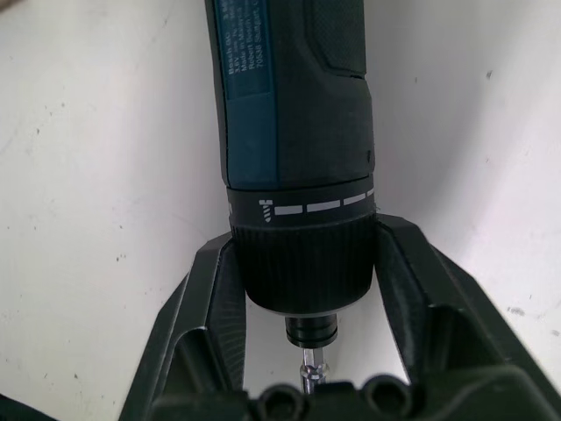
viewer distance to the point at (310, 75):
2.9 inches.
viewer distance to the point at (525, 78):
3.8 inches.
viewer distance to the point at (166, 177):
5.0 inches.
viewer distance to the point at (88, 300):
5.9 inches.
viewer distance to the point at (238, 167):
3.2 inches.
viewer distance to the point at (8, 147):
5.4 inches.
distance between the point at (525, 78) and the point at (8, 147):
7.4 inches.
